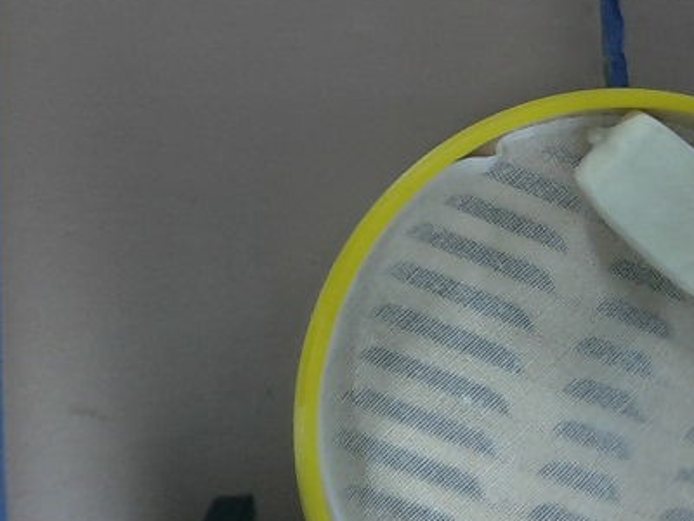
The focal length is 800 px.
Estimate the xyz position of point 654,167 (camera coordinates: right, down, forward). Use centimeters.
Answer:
(10.2, -3.1, 25.7)

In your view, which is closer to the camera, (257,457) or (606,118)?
(606,118)

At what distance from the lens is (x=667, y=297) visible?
0.30 metres

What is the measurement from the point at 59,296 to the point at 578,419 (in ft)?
0.66

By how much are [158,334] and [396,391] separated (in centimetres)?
9.4

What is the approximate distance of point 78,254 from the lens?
319 mm

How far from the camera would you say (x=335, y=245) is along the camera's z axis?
0.32m

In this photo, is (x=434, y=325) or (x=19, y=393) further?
(x=19, y=393)

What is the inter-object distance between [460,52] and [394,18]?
30 millimetres

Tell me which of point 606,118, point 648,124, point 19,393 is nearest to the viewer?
point 648,124

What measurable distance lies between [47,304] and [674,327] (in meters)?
0.24

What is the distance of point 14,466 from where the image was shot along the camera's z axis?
31.6 centimetres

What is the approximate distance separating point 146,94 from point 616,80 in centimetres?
18.9

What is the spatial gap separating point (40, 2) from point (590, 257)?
232mm

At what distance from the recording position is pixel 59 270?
319mm

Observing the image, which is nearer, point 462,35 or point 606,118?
point 606,118

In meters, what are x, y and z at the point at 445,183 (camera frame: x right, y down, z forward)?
(0.036, -0.028, 0.289)

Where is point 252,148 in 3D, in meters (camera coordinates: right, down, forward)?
(-0.037, -0.044, 0.319)

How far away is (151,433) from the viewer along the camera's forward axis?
1.042 feet

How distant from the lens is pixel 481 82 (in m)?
0.32

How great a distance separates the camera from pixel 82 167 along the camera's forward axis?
12.55 inches

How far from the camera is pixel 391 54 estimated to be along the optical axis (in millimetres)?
320

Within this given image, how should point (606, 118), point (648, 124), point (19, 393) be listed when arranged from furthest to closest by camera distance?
point (19, 393) > point (606, 118) > point (648, 124)
